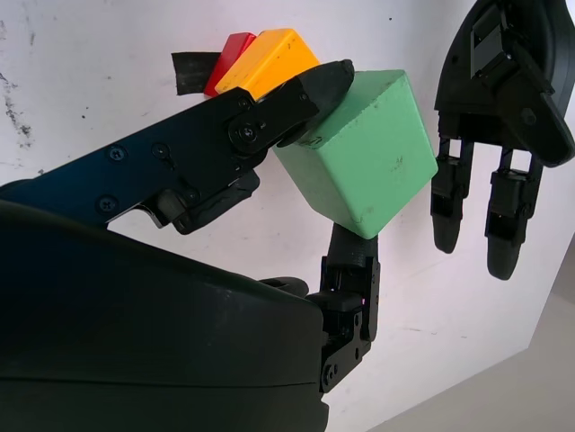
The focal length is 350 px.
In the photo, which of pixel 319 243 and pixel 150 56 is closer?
pixel 150 56

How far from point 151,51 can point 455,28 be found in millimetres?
299

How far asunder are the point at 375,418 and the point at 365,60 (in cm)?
58.3

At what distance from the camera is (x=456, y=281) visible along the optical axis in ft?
1.837

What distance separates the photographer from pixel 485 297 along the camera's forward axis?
2.062 ft

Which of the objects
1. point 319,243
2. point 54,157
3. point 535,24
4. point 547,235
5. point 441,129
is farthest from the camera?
point 547,235

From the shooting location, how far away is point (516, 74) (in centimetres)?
22.1

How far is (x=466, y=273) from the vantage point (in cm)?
56.5

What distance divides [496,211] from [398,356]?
366mm

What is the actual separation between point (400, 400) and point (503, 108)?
57.3 cm

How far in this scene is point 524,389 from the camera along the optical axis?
0.713m

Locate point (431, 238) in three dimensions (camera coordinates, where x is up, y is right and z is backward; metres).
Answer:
(-0.029, 0.188, -0.484)

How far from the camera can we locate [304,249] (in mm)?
386

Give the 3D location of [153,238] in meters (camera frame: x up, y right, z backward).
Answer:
(-0.019, -0.123, -0.305)

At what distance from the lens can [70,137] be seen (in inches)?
9.69

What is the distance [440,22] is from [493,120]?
14.9 centimetres

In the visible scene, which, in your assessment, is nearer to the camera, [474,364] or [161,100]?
[161,100]

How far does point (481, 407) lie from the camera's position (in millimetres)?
674

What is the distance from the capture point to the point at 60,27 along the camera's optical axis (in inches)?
8.68

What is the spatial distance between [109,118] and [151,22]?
7.3cm

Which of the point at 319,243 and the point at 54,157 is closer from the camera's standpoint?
the point at 54,157

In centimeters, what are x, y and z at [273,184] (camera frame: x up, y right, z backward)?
(3.1, -2.0, -33.5)

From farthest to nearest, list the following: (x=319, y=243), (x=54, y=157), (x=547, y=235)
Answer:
(x=547, y=235), (x=319, y=243), (x=54, y=157)
